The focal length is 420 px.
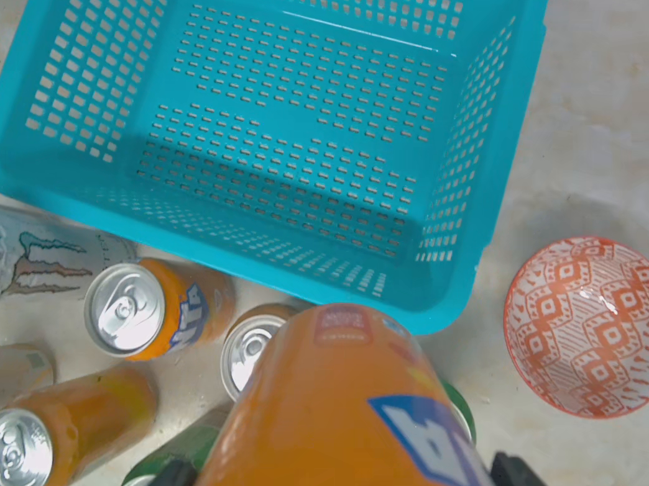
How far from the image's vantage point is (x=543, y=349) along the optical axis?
32.2 cm

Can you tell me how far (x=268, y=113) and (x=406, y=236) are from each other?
16.4 centimetres

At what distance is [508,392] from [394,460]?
317 millimetres

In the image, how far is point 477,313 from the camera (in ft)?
1.131

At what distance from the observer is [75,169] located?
347 mm

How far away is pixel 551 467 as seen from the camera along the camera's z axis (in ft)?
1.076

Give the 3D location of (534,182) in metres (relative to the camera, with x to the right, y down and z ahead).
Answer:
(0.181, -0.048, 0.346)

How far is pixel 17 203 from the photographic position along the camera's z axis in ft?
1.383

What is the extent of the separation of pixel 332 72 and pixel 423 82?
0.084m

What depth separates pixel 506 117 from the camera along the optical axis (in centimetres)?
25.2

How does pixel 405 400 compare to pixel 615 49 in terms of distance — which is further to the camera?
pixel 615 49

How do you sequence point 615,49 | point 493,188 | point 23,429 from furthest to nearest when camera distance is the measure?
point 615,49, point 23,429, point 493,188

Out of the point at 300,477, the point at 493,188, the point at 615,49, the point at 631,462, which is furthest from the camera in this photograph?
the point at 615,49

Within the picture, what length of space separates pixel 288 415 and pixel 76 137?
35.3 centimetres

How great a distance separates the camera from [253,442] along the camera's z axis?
72 millimetres

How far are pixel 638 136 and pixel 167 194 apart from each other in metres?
0.413

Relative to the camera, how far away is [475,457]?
0.246ft

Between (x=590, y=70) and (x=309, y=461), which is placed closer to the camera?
(x=309, y=461)

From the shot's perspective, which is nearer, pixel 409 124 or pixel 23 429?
pixel 23 429

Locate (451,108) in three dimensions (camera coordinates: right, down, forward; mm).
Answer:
(112, -110, 357)

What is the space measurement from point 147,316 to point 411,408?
23.0 cm

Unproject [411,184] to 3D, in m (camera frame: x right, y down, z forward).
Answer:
(0.076, -0.048, 0.358)

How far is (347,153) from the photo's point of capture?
37.3 centimetres
